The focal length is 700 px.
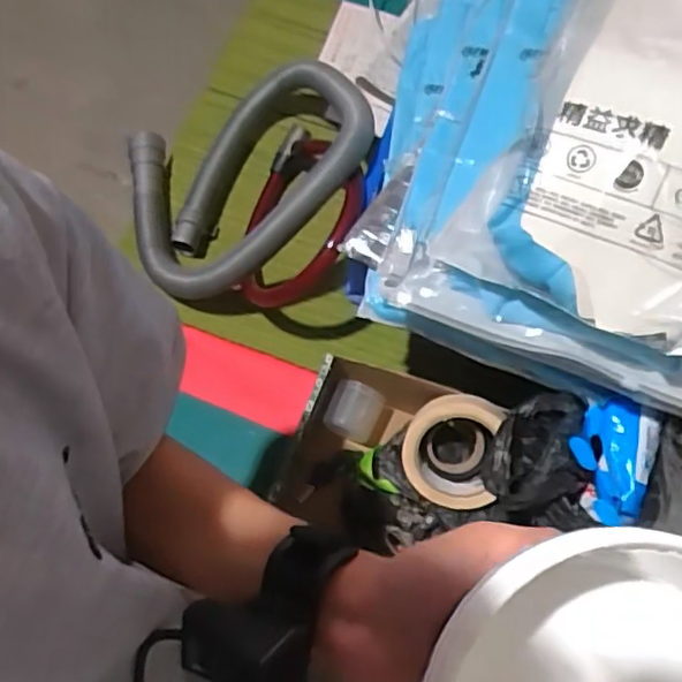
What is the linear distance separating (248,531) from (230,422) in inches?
14.98

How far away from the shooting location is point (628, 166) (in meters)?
0.471

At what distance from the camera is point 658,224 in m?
0.466

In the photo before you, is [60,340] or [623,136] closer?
[60,340]

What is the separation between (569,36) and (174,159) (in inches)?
19.66

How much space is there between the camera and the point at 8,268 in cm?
25.0

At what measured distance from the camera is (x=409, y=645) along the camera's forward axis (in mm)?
303

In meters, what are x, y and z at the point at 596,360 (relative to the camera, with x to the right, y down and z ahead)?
(0.194, 0.014, 0.535)

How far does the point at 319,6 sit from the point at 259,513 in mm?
816

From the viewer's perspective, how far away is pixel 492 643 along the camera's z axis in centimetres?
24.9

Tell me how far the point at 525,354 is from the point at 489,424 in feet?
0.281

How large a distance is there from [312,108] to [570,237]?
1.663 ft

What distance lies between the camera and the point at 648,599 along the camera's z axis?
10.26 inches

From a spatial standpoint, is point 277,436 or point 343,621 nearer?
point 343,621

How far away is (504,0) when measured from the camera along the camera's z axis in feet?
2.176

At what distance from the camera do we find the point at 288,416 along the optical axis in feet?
2.466

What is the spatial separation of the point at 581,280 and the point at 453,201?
121 mm

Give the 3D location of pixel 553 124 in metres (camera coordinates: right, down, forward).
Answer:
(0.149, -0.152, 0.493)

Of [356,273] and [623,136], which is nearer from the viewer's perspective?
[623,136]

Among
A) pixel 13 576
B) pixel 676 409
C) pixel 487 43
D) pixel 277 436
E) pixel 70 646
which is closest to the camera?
pixel 13 576

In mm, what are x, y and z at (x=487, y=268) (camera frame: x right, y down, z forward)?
(110, -54, 529)

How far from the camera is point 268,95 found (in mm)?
874

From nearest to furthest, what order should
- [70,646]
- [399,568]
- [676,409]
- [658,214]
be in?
[70,646], [399,568], [658,214], [676,409]
